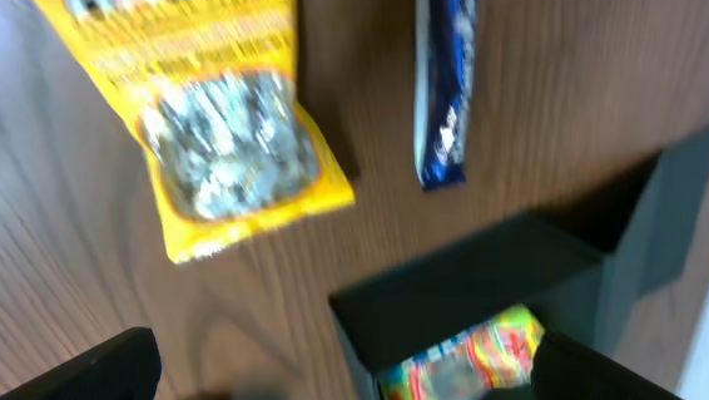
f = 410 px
the surface at (110, 154) observed depth: 207 mm
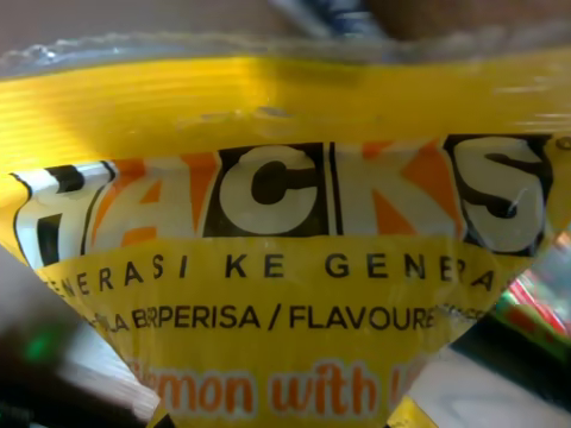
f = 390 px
the surface at (538, 278) observed depth: 272 mm
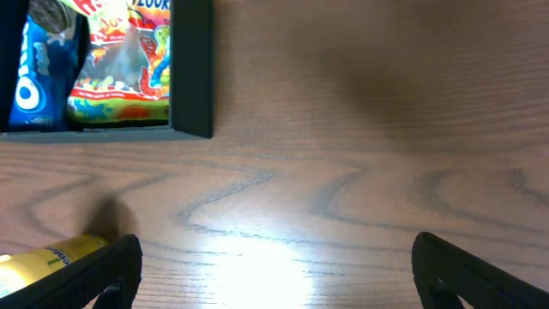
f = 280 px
the surface at (178, 114) observed depth: 214 mm
